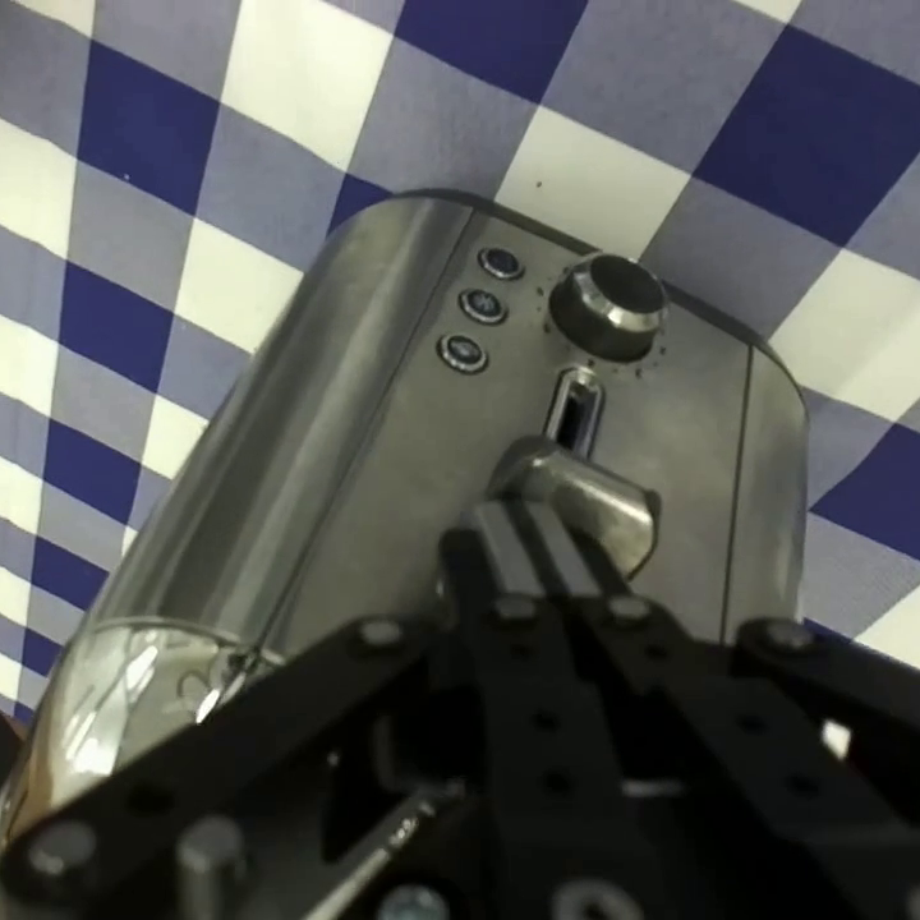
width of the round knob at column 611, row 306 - 1.0 in.
